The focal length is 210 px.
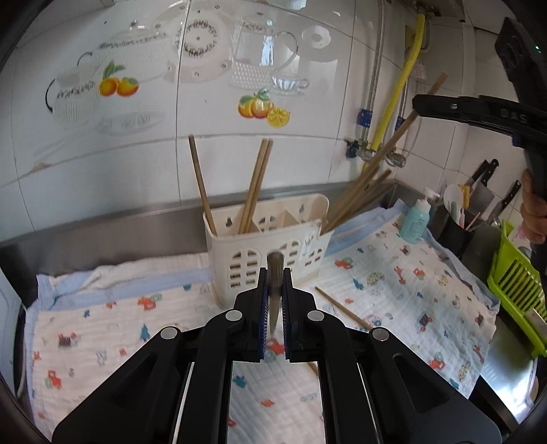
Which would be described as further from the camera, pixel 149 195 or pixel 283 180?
pixel 283 180

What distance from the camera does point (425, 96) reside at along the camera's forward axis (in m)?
0.120

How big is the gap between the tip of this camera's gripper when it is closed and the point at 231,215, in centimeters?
16.7

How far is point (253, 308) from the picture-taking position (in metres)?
0.085

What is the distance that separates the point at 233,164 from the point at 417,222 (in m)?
0.491

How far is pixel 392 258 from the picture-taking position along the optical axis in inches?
17.55

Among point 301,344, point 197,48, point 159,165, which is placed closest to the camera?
point 301,344

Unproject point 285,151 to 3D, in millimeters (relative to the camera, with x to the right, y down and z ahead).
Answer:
(19, -134, 390)

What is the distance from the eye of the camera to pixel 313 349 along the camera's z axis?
67 millimetres

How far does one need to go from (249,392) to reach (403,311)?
0.300 meters

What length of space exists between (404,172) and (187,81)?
66.5cm

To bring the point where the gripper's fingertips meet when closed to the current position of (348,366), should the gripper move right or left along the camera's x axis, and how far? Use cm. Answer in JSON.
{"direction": "right", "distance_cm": 2.3}

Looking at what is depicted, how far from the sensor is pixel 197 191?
34.7cm

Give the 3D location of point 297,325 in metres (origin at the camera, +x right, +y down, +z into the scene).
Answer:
(0.009, 0.042, 0.076)

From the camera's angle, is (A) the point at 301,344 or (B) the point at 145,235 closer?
(A) the point at 301,344

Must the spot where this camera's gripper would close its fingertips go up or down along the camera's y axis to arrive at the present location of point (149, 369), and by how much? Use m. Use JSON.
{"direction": "down", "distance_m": 0.017}

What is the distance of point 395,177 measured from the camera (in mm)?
629

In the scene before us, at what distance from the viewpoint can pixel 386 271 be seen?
405 millimetres

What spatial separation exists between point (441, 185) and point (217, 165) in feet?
2.036

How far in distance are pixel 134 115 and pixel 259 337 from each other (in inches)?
12.62

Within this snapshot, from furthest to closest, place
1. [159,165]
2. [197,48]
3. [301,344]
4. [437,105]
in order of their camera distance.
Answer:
[159,165]
[197,48]
[437,105]
[301,344]

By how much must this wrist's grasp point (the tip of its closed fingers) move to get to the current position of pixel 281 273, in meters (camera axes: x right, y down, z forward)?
(0.003, -0.004, -0.009)

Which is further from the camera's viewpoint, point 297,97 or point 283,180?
point 283,180

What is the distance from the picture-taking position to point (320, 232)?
1.043 ft

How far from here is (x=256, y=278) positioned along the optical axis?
0.944ft

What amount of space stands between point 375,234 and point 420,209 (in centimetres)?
14.9

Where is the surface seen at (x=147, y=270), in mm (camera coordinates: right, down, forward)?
(-221, 85, 308)
